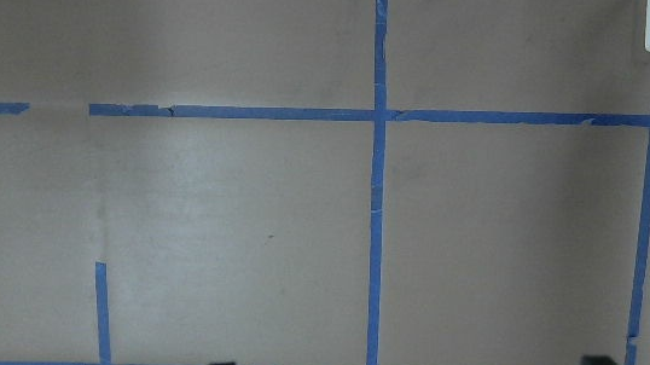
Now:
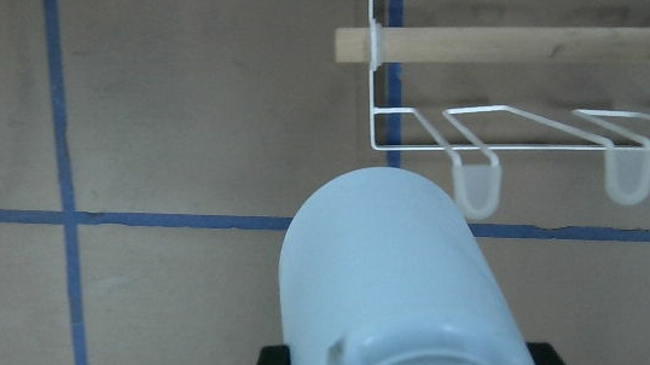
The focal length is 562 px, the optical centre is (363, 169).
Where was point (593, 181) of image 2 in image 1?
out of view
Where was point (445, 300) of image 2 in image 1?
out of view
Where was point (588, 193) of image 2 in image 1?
out of view
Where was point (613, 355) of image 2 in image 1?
out of view
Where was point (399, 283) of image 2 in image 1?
out of view
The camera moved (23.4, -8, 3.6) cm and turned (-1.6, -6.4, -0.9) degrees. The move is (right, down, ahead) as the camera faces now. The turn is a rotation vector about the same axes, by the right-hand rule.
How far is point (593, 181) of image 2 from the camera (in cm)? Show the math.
Match in image 1: out of view, so can't triangulate
Estimated depth ≈ 40.3 cm
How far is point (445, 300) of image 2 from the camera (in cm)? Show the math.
Match in image 1: out of view, so can't triangulate
Estimated depth ≈ 12.6 cm
